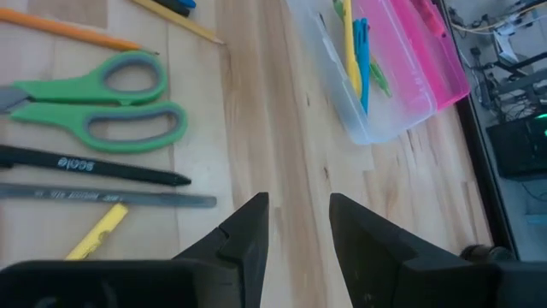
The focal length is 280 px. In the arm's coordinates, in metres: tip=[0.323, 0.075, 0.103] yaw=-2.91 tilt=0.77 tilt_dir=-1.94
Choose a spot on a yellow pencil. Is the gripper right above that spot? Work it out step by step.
Yellow pencil: pixel (97, 231)
Where the gripper would land: (210, 214)
Gap right in the picture ≈ -0.072 m
Gap up in the picture ≈ -0.013 m
Picture right, in the arm's axes = (cos(yaw), sin(yaw)) = (cos(-2.91), sin(-2.91)) = (-0.973, -0.230)
Picture up, in the arm's axes = (-sin(yaw), cos(yaw)) = (0.230, -0.973)
Move = gap right * picture right + gap up * picture up = -0.072 * (-0.973, -0.230) + (-0.013) * (0.230, -0.973) = (0.067, 0.029) m
New position = tip + move = (0.323, 0.075) + (0.067, 0.029) = (0.390, 0.104) m
Length of the move = sqrt(0.067^2 + 0.029^2) = 0.073 m
Lined up (within 0.02 m)? 0.073 >= 0.02, so no
